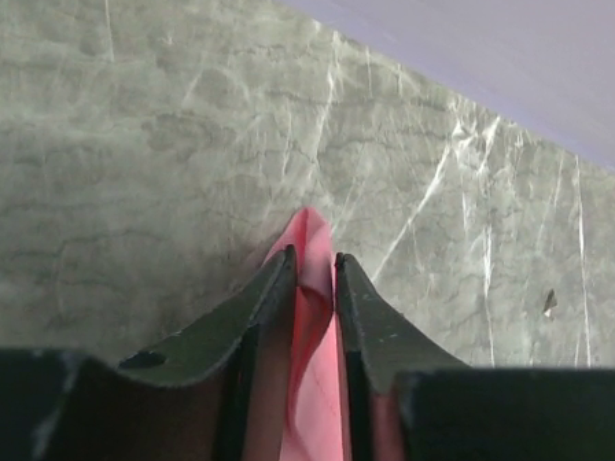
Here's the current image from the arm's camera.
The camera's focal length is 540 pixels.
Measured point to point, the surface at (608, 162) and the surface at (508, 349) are 16.3 cm apart.
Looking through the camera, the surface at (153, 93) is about 15.0 cm away.
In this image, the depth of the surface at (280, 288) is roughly 11.6 cm.
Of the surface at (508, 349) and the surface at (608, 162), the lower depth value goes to the surface at (508, 349).
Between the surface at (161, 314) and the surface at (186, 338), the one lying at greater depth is the surface at (161, 314).
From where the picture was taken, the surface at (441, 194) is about 22.8 cm away.
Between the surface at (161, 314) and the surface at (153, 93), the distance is 6.1 cm.
